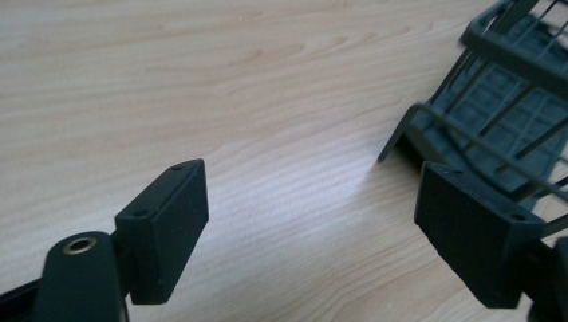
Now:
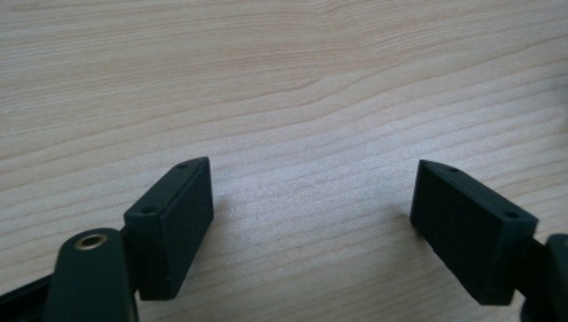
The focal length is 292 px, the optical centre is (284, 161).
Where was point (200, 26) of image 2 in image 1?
[131, 109]
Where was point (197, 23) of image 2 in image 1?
[129, 107]
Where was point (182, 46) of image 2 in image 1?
[118, 126]
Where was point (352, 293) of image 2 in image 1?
[237, 287]
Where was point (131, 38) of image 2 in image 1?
[76, 121]
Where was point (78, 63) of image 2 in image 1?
[31, 144]
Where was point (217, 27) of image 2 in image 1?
[144, 110]
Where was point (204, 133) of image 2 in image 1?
[137, 192]
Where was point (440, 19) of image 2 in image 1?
[304, 97]
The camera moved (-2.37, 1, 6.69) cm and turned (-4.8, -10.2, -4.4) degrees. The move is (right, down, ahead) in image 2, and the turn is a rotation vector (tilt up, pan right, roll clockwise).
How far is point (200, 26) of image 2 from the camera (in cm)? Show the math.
Same point in image 1: (131, 109)
Lens distortion: small
Corrected for the turn = (131, 109) rotated by (4.8, 10.2, 4.4) degrees = (195, 79)
Shift in y = 79 - 26 = 53 px
Pixels from centre = 79 - 161 = -82 px
Depth = (focal length * move down - pixels from centre * move ahead) / shift = (292 * 1 - (-82) * 6.69) / 53 = (292 - (-548.58)) / 53 = 840.58 / 53 = 15.9 cm
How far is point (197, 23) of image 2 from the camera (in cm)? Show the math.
Same point in image 1: (129, 107)
Lens distortion: small
Corrected for the turn = (129, 107) rotated by (4.8, 10.2, 4.4) degrees = (193, 77)
Shift in y = 77 - 23 = 54 px
Pixels from centre = 77 - 161 = -84 px
Depth = (focal length * move down - pixels from centre * move ahead) / shift = (292 * 1 - (-84) * 6.69) / 54 = (292 - (-561.96)) / 54 = 853.96 / 54 = 15.8 cm
